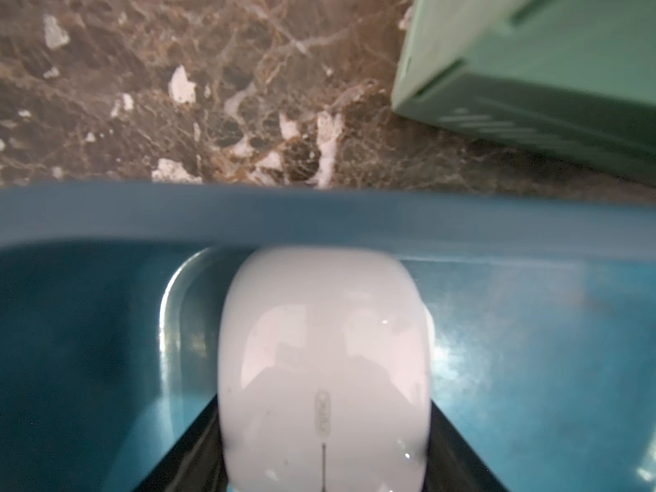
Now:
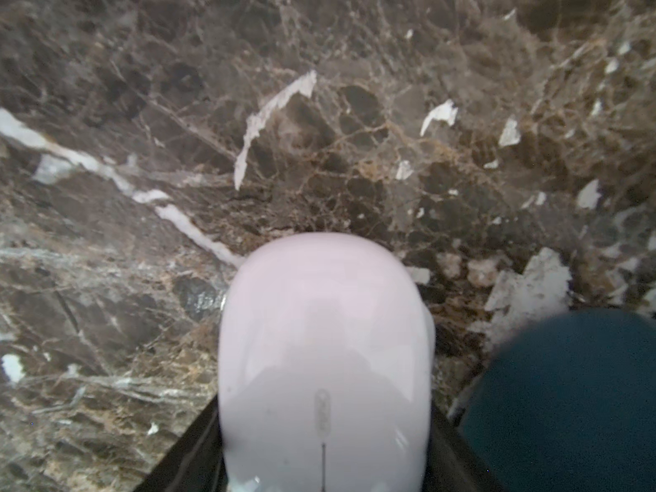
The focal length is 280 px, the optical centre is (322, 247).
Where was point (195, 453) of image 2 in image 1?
on the gripper
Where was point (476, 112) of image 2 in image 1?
[4, 15]
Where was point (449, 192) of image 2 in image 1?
[20, 114]
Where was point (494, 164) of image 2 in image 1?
[54, 72]
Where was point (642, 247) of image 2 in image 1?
[276, 136]
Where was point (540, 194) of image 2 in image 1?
[125, 96]
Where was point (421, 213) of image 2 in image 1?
[1, 145]
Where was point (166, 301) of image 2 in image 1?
out of view
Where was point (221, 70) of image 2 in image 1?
out of view
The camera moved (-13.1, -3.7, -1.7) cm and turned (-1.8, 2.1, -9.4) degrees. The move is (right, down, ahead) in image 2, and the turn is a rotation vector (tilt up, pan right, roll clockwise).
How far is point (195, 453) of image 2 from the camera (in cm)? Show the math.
Match in image 1: it moves with the camera, so can't triangulate
Estimated depth ~ 6.8 cm
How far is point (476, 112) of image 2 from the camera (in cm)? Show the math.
Match in image 1: (4, 15)
Lens distortion: small, but non-square pixels can throw off triangulation
Estimated depth ~ 9.0 cm
